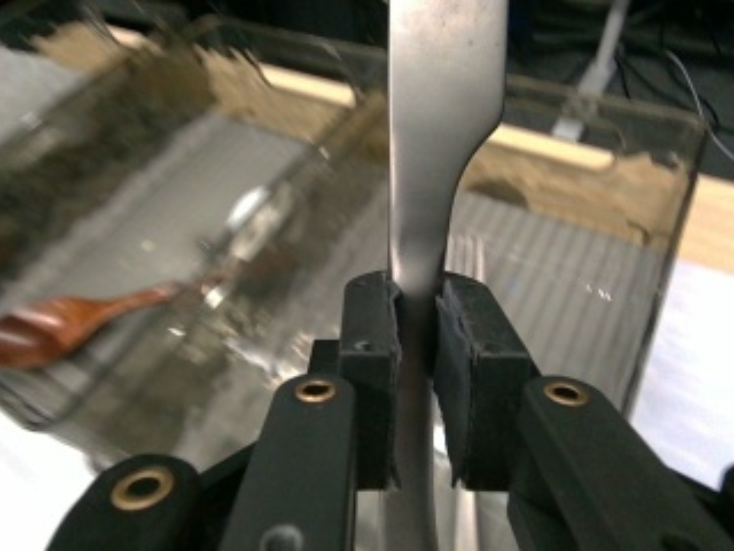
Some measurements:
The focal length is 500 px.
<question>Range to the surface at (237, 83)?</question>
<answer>37.8 cm</answer>
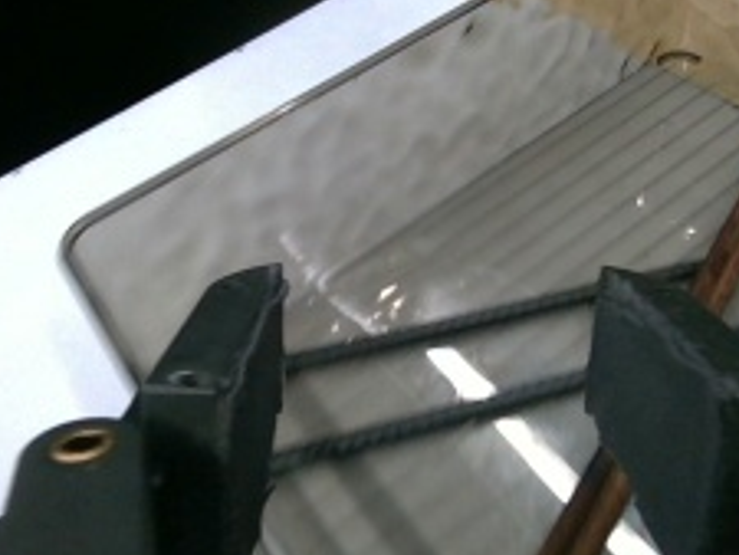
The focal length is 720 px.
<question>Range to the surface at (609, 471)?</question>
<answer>19.5 cm</answer>
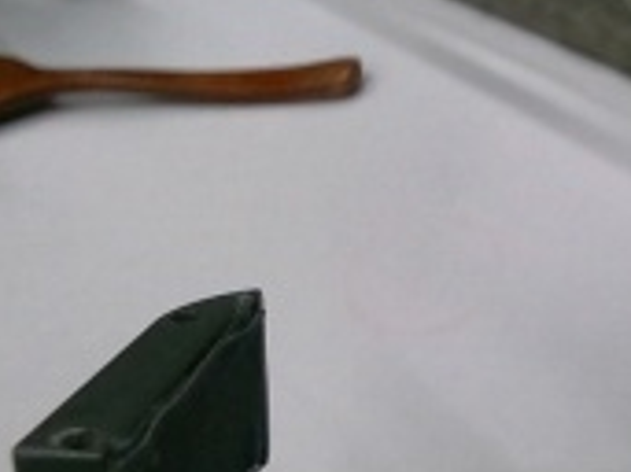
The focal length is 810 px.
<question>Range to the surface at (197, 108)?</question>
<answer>27.8 cm</answer>
